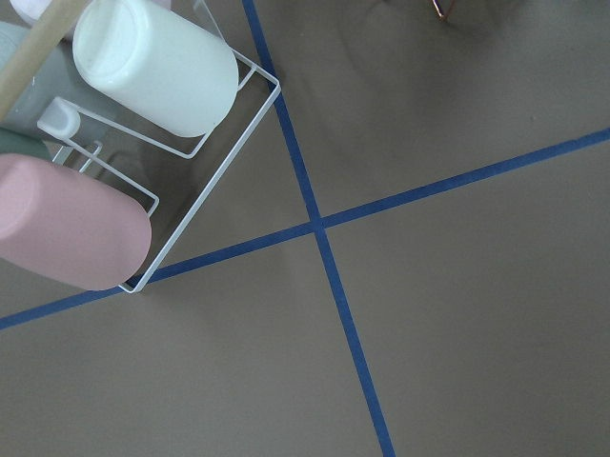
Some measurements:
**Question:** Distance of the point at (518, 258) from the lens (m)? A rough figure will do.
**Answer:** Depth: 0.38 m.

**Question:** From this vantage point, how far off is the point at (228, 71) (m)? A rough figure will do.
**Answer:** 0.30 m.

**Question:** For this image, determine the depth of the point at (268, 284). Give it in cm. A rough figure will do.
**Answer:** Estimated at 39 cm.

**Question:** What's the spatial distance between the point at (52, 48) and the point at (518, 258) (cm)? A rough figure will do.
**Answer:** Roughly 37 cm in a straight line.

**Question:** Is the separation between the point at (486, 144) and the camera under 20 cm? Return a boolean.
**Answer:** false

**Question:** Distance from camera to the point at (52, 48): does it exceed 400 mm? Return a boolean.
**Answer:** false

